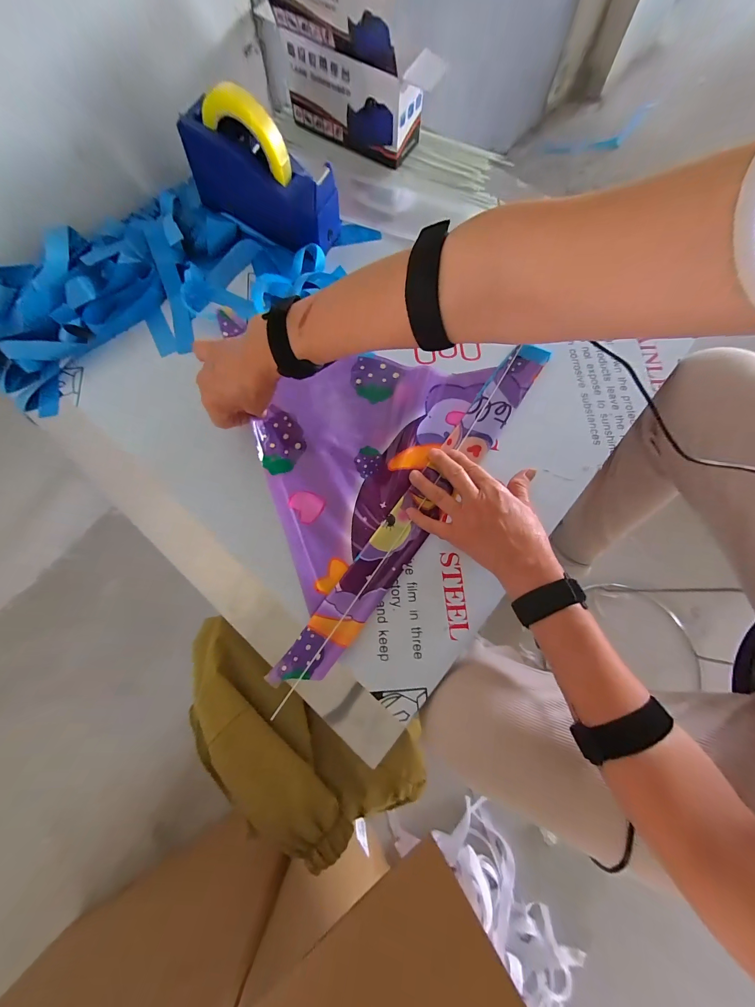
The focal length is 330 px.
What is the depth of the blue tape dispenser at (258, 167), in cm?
45.2
